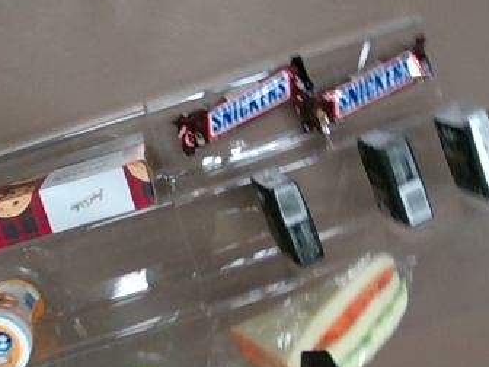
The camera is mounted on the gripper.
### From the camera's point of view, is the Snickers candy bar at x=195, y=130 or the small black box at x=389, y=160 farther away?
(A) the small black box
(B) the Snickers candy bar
B

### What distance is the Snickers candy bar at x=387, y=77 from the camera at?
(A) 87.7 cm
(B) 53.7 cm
B

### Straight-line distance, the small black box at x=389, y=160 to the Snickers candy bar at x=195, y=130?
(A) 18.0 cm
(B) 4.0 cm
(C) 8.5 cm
A

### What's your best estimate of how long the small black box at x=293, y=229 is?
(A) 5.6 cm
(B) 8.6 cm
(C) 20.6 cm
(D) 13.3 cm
B

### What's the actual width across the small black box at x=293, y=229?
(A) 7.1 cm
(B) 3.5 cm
B

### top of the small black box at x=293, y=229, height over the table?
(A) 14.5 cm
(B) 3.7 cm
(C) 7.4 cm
A

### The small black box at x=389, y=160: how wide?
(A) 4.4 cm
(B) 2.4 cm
A

